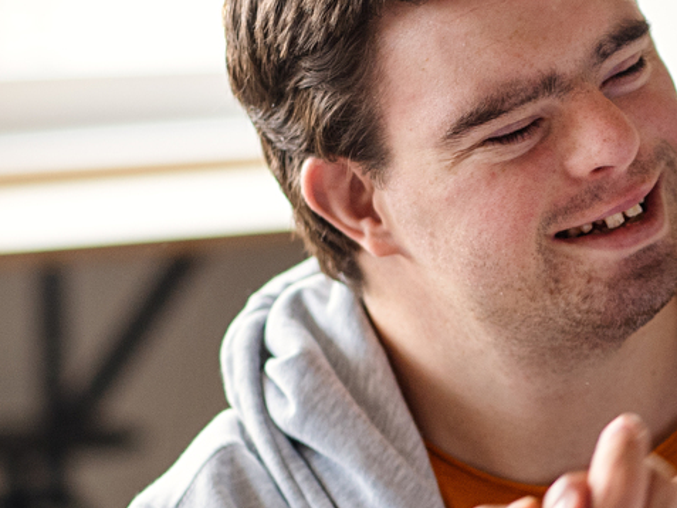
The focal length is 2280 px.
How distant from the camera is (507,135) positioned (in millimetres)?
1179

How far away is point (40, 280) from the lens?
3229 millimetres

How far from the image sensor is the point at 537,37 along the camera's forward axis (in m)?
1.17

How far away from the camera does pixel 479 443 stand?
1.27m

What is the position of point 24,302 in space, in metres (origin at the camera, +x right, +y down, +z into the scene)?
(-0.43, 0.07, 3.30)

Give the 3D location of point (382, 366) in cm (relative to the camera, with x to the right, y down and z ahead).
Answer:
(2, 6, 127)

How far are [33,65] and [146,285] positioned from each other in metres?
0.42

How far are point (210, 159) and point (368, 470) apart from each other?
7.12ft

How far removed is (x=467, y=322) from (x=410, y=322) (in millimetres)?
52

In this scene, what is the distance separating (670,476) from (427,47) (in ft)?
1.00

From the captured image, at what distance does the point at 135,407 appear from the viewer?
11.2 feet

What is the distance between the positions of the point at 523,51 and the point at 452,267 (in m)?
0.13

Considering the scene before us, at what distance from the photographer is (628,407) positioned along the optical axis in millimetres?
1275

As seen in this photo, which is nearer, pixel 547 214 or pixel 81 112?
pixel 547 214

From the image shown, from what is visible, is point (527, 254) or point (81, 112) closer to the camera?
point (527, 254)

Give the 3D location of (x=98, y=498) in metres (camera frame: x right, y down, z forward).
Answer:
(-0.34, 0.36, 3.42)

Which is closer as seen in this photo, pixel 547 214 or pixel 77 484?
pixel 547 214

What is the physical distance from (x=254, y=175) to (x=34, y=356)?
15.7 inches

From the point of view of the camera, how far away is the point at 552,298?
119 cm

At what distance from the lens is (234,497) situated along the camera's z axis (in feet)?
4.05

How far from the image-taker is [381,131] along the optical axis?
1.21 meters
